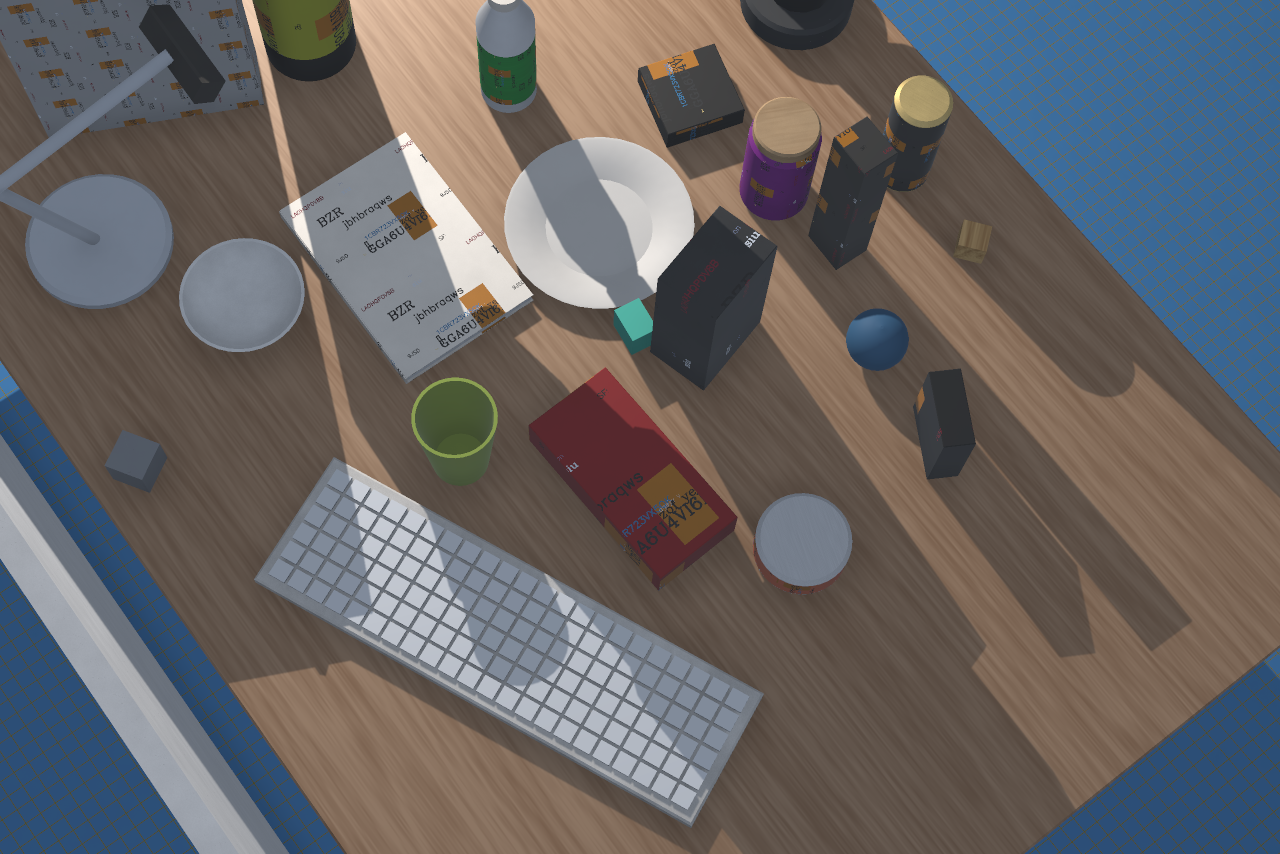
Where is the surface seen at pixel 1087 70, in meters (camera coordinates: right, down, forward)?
(0.654, -0.521, 2.937)

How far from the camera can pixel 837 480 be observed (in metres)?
1.811

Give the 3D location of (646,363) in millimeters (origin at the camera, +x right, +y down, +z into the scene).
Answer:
(6, -58, 1844)

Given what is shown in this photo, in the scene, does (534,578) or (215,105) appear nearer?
(534,578)

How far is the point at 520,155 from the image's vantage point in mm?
1913

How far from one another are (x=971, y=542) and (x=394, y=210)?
0.612 m

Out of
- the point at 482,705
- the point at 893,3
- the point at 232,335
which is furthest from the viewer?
the point at 893,3

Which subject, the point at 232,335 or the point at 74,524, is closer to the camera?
the point at 232,335

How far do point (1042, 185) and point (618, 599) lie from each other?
1348 millimetres

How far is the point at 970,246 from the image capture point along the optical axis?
1.866 meters

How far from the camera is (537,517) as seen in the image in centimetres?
178.9

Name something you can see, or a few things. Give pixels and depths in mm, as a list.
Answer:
- ball [877,339]: 1801 mm
- book [406,257]: 1858 mm

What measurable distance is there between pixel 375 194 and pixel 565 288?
20.2cm

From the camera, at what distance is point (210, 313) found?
1840 mm

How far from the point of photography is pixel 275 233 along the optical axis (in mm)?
1876

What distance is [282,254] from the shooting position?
72.41 inches

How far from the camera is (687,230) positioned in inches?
73.80

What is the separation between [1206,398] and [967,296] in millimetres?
237
